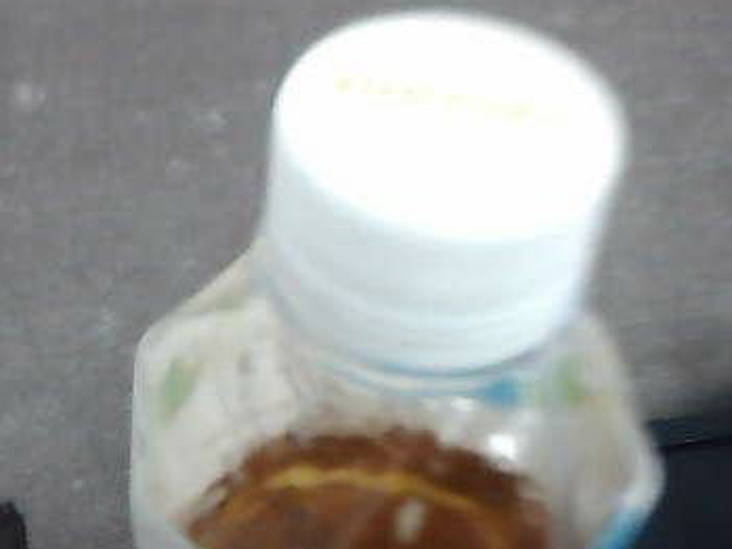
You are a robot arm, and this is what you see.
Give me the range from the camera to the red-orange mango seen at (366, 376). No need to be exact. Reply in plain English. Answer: This image doesn't seem to have a red-orange mango in it.
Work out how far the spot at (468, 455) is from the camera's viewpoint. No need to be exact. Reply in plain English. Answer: The spot at (468, 455) is at a depth of 124 millimetres.
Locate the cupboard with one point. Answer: I can't answer that: there isn't a cupboard in the photo.
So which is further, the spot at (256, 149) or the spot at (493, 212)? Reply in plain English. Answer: For the spot at (256, 149) versus the spot at (493, 212), the deeper object is the spot at (256, 149).
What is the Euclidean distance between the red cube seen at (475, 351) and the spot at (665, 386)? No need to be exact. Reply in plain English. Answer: I don't see the red cube anywhere in the frame.
